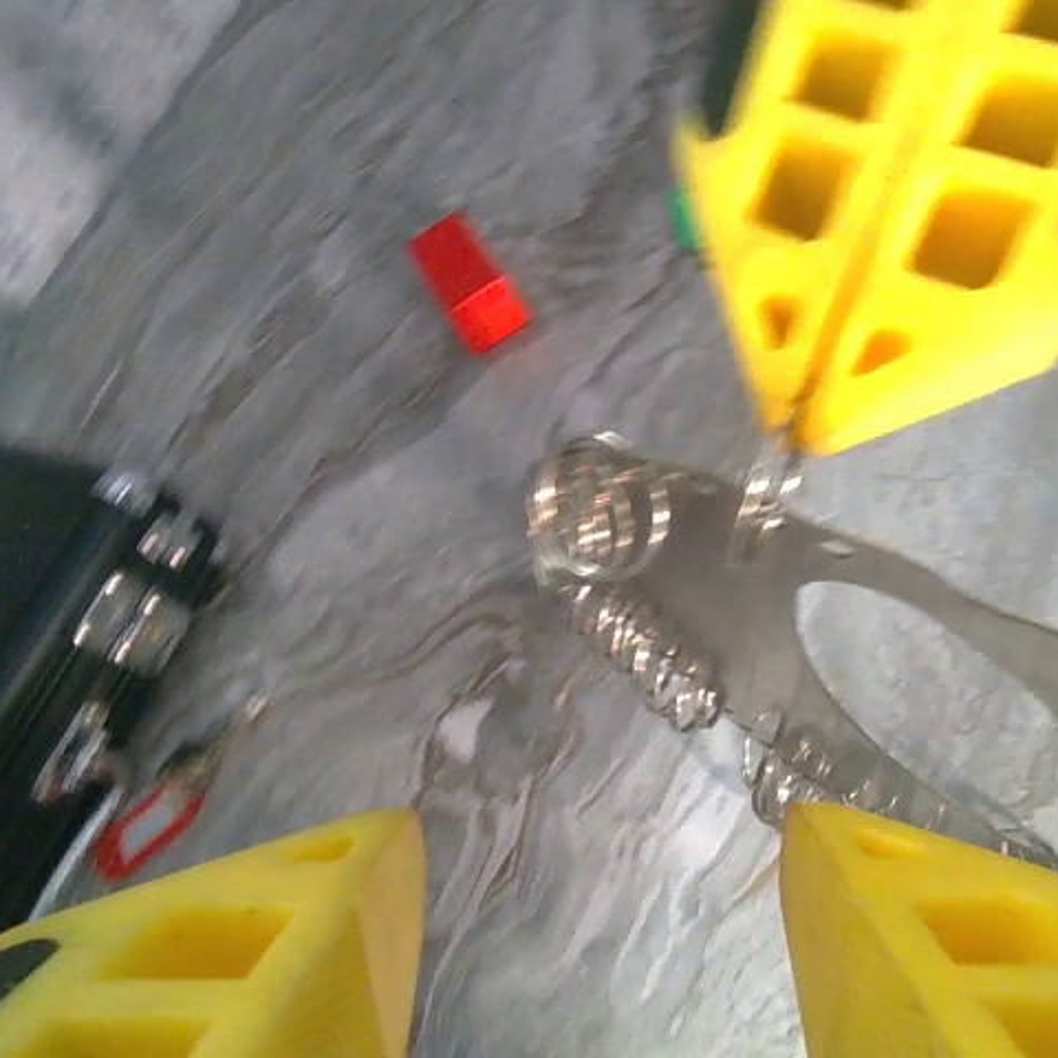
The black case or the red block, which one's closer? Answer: the black case
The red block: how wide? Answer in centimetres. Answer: 2.8cm
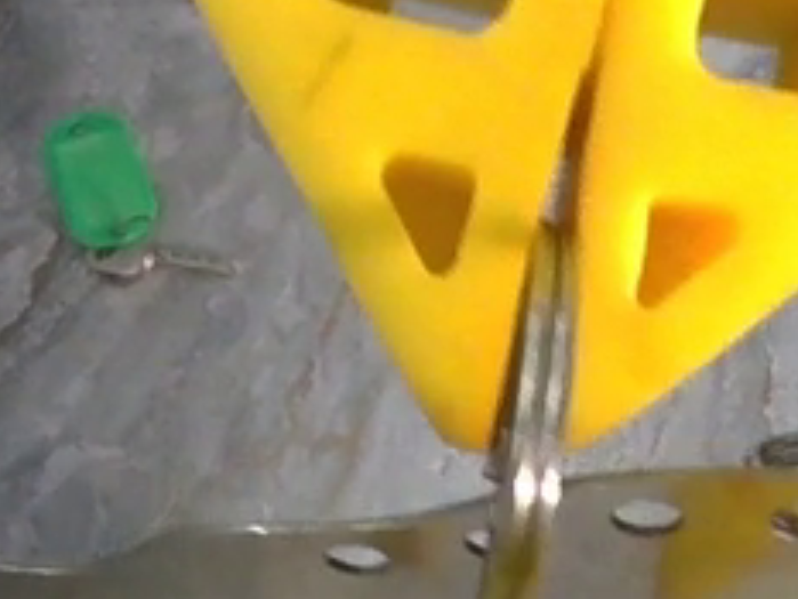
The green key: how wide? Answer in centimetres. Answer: 2.2cm
